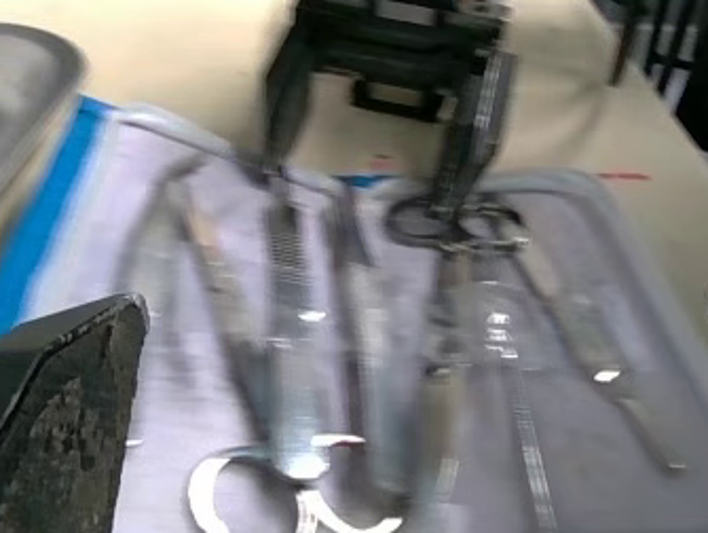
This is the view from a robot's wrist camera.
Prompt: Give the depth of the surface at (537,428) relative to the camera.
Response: It's 202 millimeters away.

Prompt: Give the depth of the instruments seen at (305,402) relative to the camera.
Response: It's 201 millimeters away.

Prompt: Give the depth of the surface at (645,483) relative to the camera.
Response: It's 190 millimeters away.

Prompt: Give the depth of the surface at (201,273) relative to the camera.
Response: It's 239 millimeters away.

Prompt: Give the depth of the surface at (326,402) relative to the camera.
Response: It's 202 millimeters away.

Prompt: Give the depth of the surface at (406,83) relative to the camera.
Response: It's 310 millimeters away.

